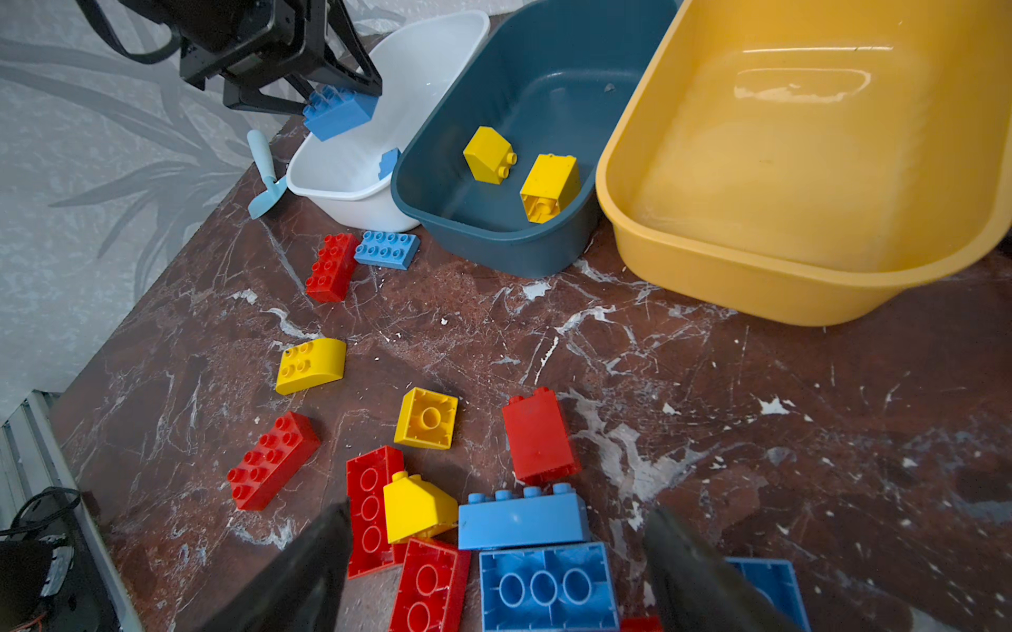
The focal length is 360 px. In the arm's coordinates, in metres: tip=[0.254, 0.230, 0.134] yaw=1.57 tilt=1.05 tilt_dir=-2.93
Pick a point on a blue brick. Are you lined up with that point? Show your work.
Blue brick: pixel (532, 521)
Going straight down, the gripper lands at: (559, 533)
Error right in the picture ≈ -0.013 m
Error up in the picture ≈ 0.005 m
Picture right, in the arm's axes = (cos(yaw), sin(yaw)) = (cos(1.57), sin(1.57)) = (0.001, 1.000)
Picture up, in the arm's axes = (-sin(yaw), cos(yaw)) = (-1.000, 0.001)
Move = error right × picture right + error up × picture up = -0.013 × (0.001, 1.000) + 0.005 × (-1.000, 0.001) = (-0.005, -0.013) m
Goal = tip + move = (0.254, 0.230) + (-0.005, -0.013) = (0.249, 0.217) m
Length of the move = √((-0.005)² + (-0.013)²) = 0.014 m
Lined up (within 0.02 m)? 0.014 < 0.02, so yes
